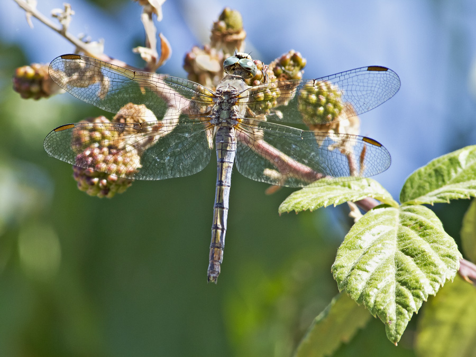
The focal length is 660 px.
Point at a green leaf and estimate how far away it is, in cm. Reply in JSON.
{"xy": [395, 262], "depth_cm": 10.6}
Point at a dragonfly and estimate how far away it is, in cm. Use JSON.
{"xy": [223, 121], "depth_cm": 14.2}
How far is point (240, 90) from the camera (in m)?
0.14
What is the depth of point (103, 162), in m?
0.13
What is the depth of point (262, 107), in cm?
13.8
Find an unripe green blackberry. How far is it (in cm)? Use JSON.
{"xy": [108, 165], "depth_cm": 12.8}
